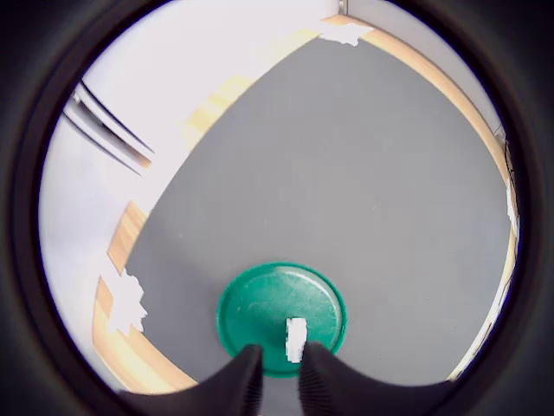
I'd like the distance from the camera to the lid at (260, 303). about 6 inches
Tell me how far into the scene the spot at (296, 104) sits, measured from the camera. about 7 inches
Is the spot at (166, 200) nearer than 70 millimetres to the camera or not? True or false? false
